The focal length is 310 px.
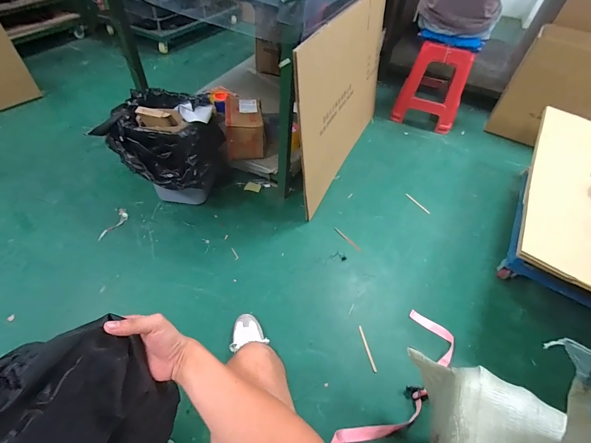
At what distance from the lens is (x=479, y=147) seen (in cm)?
175.7

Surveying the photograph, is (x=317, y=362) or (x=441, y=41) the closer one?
(x=317, y=362)

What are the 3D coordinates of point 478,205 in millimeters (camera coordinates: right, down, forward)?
(870, -77, 1451)

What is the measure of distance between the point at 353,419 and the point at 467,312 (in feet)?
1.888

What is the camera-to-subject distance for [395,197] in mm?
1490

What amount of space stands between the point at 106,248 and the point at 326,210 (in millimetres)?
912

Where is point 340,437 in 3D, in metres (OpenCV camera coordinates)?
(0.122, 0.591, 0.833)

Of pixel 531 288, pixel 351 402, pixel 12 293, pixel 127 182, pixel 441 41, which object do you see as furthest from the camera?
pixel 441 41

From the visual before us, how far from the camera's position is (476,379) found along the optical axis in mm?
598

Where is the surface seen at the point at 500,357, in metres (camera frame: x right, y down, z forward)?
(0.683, 0.452, 1.015)

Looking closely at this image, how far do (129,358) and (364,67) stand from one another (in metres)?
1.546

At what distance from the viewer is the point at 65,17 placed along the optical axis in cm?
207.0

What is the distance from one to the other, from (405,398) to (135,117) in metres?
1.293

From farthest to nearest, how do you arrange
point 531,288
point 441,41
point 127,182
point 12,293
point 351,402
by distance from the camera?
point 441,41, point 127,182, point 531,288, point 12,293, point 351,402

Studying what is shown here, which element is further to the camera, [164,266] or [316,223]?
[316,223]

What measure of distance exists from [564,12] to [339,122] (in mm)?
1435

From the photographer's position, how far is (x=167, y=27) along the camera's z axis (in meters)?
2.156

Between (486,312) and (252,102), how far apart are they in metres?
1.257

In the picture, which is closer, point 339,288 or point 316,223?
point 339,288

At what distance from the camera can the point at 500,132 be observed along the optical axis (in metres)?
1.773

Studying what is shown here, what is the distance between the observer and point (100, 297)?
40.98 inches

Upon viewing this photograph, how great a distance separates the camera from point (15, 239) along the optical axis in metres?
1.145

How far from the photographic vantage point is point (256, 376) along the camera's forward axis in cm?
46.0
